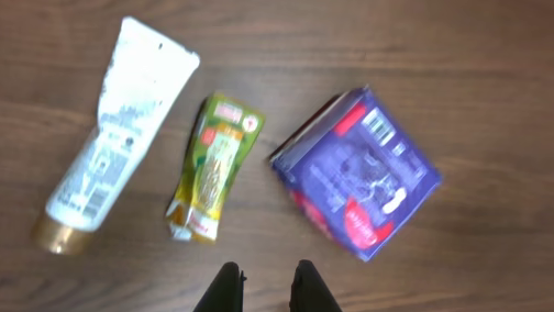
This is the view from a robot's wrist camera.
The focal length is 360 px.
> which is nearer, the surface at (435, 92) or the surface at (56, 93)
surface at (56, 93)
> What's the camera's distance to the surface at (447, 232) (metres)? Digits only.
0.441
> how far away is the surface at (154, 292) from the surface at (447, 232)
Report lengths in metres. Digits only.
0.345
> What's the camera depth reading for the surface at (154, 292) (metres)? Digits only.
0.355
